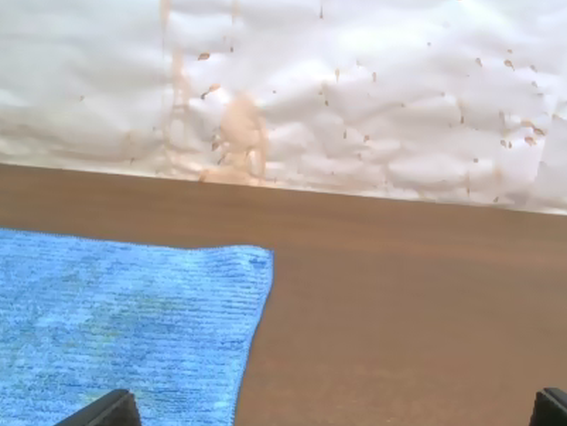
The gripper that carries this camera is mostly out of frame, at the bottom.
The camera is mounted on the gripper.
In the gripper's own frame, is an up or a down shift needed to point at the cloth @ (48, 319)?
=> down
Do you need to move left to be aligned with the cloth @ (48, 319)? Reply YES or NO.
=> YES
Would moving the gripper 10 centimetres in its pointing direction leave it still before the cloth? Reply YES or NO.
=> YES
